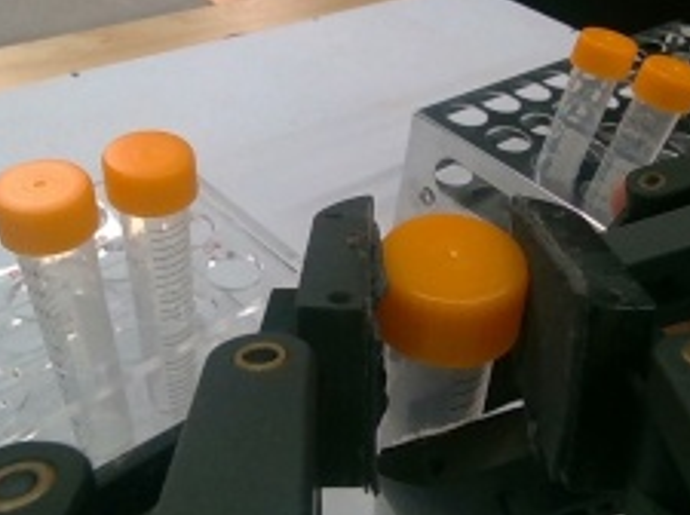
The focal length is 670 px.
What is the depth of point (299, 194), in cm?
35.3
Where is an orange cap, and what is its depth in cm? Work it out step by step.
Position in the image: (151, 173)
Opposite edges: (105, 174), (194, 174)
Span in the image = 194 - 105 = 89 px
Physical span: about 1.9 cm
Distance from the camera = focal length * physical span / span in the image = 670 * 1.9 / 89 = 14.3 cm
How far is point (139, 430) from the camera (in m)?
0.19
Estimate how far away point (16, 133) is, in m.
0.36
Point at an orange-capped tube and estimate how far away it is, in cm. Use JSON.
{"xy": [41, 200], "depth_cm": 13.6}
